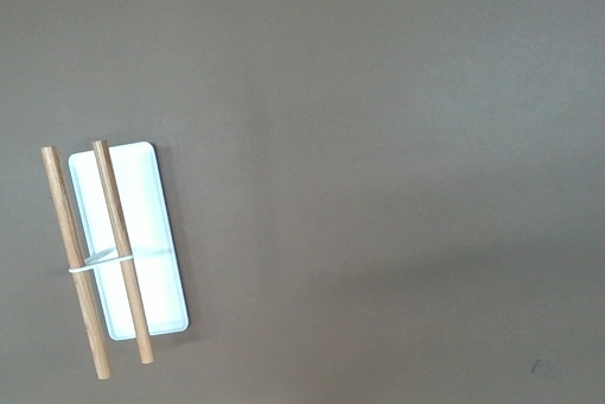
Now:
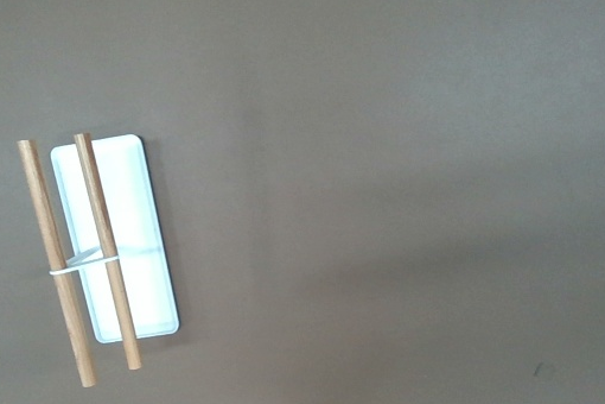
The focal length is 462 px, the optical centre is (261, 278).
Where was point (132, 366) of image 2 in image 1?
[145, 360]
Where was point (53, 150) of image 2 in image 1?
[71, 156]
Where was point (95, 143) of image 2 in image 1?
[112, 149]
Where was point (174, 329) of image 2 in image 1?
[184, 327]
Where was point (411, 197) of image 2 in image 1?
[410, 200]
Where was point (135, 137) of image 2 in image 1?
[148, 144]
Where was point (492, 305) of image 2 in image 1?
[490, 304]
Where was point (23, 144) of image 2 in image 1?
[46, 150]
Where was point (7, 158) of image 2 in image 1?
[27, 165]
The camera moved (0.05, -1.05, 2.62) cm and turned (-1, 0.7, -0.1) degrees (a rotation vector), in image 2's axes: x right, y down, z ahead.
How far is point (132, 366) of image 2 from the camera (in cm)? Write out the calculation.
In image 1: (145, 360)
Lens distortion: small
Corrected for the turn = (145, 360) rotated by (1, -0.7, 0.1) degrees = (139, 352)
Shift in y = 352 − 366 = -14 px
Pixels from centre = 352 − 278 = 74 px
Depth = (focal length × move down − pixels from centre × move ahead) / shift = (462 × (-1.05) − 74 × 2.62) / (-14) = (-485.1 − 193.88) / (-14) = -678.98 / (-14) = 48.5 cm
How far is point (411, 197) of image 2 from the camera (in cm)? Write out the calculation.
In image 1: (410, 200)
Lens distortion: small
Corrected for the turn = (410, 200) rotated by (1, -0.7, 0.1) degrees = (404, 192)
Shift in x = 404 − 411 = -7 px, too small to triangulate
Estimated depth ≈ 54.0 cm
